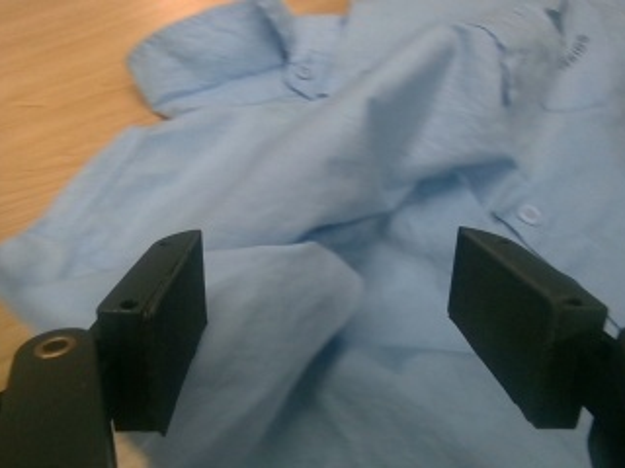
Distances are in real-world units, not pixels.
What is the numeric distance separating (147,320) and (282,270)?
0.077 metres

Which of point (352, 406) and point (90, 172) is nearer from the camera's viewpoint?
point (352, 406)

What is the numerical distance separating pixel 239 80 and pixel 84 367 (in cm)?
22.7

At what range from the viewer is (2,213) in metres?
0.200

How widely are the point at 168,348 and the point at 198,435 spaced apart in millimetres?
41

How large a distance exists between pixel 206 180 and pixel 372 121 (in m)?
0.083

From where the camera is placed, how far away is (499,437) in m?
0.144

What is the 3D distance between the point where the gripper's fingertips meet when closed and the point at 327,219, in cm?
6.4

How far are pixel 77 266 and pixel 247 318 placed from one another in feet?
0.337

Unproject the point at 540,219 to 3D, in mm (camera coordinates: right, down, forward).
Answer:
(103, -7, 198)

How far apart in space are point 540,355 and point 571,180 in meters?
0.166

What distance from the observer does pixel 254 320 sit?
12.6 centimetres

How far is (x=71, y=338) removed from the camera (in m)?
0.065

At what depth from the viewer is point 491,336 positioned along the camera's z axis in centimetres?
8.9

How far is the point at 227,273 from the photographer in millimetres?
134

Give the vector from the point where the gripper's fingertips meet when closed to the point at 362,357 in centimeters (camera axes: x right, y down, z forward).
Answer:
(1.6, 4.0, 5.0)

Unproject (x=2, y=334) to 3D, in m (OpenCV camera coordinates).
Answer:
(-0.127, 0.041, 0.165)

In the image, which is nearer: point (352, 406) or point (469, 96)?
point (352, 406)

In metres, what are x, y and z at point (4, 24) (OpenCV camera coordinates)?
(-0.232, -0.158, 0.303)

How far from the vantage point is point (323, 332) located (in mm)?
148

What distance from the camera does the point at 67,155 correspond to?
22.5 cm

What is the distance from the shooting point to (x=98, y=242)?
0.614 feet

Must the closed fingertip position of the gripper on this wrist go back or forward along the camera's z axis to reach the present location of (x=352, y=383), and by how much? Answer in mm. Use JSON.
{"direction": "forward", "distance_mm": 41}

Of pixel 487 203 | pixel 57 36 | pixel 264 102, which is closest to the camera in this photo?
pixel 487 203

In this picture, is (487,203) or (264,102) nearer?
(487,203)

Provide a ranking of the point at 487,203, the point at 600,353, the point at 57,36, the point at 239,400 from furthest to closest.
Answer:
1. the point at 57,36
2. the point at 487,203
3. the point at 239,400
4. the point at 600,353

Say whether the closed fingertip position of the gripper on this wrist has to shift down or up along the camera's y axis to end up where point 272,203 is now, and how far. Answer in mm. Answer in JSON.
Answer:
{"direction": "up", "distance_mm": 20}
